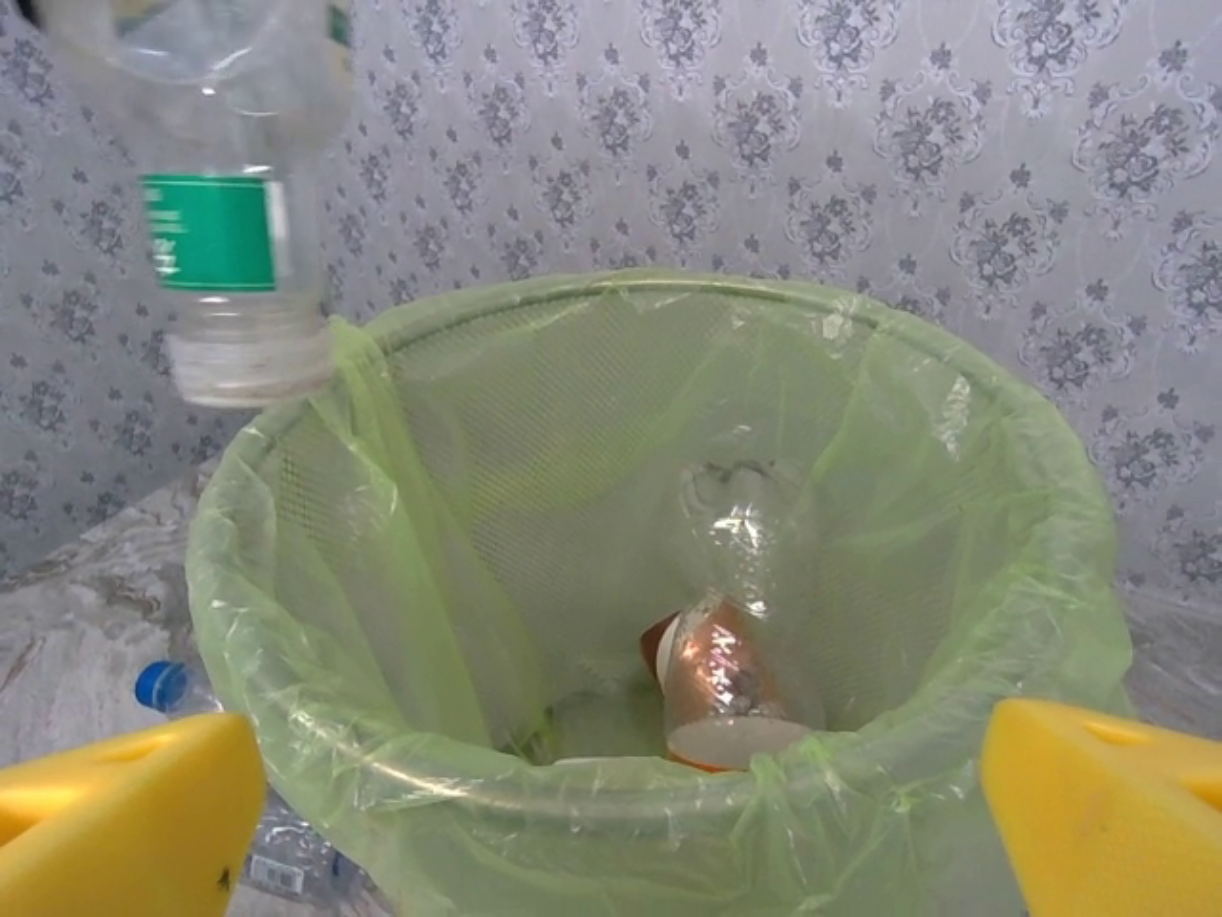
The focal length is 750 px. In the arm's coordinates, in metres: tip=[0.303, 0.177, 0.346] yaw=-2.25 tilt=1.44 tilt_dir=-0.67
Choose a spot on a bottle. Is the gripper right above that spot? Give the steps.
Bottle: pixel (222, 94)
Where the gripper would land: below the picture
Offset right in the picture ~ -0.084 m
Offset up in the picture ~ 0.125 m
Picture right, in the arm's axes = (cos(yaw), sin(yaw)) = (cos(-2.25), sin(-2.25)) = (-0.628, -0.778)
Picture up, in the arm's axes = (-sin(yaw), cos(yaw)) = (0.778, -0.628)
Move = offset right * picture right + offset up * picture up = -0.084 * (-0.628, -0.778) + 0.125 * (0.778, -0.628) = (0.150, -0.013) m
Target = tip + move = (0.303, 0.177) + (0.150, -0.013) = (0.453, 0.164) m
Length of the move = sqrt(0.150**2 + (-0.013)**2) = 0.151 m
Lined up (within 0.02 m)? 0.151 >= 0.02, so no
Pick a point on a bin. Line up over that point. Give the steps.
Bin: pixel (434, 553)
Where the gripper would land: below the picture
Offset right in the picture ~ -0.088 m
Offset up in the picture ~ 0.192 m
Picture right, in the arm's axes = (cos(yaw), sin(yaw)) = (cos(-2.25), sin(-2.25)) = (-0.628, -0.778)
Picture up, in the arm's axes = (-sin(yaw), cos(yaw)) = (0.778, -0.628)
Move = offset right * picture right + offset up * picture up = -0.088 * (-0.628, -0.778) + 0.192 * (0.778, -0.628) = (0.205, -0.052) m
Target = tip + move = (0.303, 0.177) + (0.205, -0.052) = (0.508, 0.125) m
Length of the move = sqrt(0.205**2 + (-0.052)**2) = 0.211 m
Lined up already (within 0.02 m)? 0.211 >= 0.02, so no
